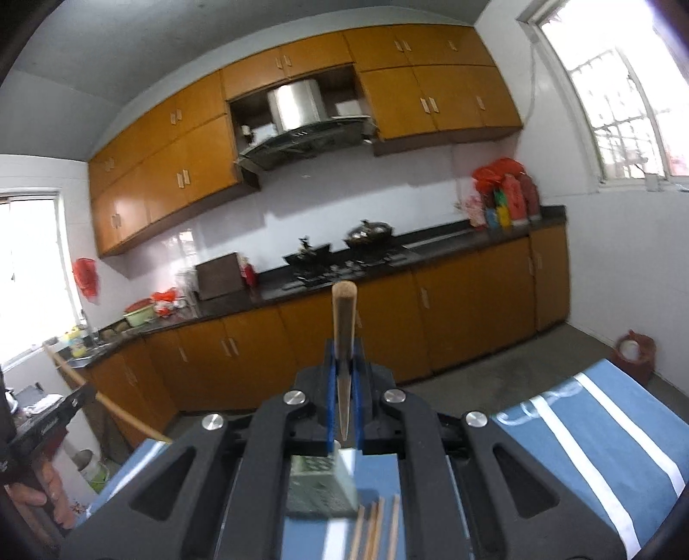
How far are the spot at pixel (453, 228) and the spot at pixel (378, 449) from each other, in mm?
2010

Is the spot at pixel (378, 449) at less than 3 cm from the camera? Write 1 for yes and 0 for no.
0

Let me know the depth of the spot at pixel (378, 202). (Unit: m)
1.851

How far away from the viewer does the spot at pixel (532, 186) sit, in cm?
144.1

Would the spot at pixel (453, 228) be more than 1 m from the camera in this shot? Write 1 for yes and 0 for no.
1

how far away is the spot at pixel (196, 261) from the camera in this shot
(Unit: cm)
196.5

